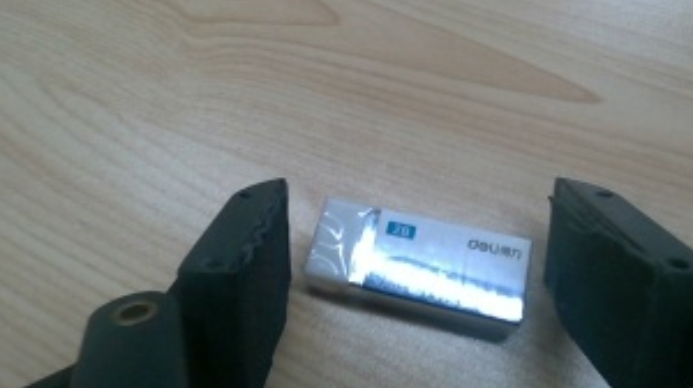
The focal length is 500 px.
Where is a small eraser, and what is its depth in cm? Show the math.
Position in the image: (428, 262)
Opposite edges: (313, 240), (525, 285)
Apparent size = sqrt((525 - 313)^2 + (285 - 240)^2) = 217 px
Physical size ≈ 4.3 cm
Distance from the camera = focal length * physical size / apparent size = 500 * 4.3 / 217 = 9.9 cm
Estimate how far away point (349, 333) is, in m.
0.105
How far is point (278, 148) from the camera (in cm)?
12.4
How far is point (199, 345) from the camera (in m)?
0.069
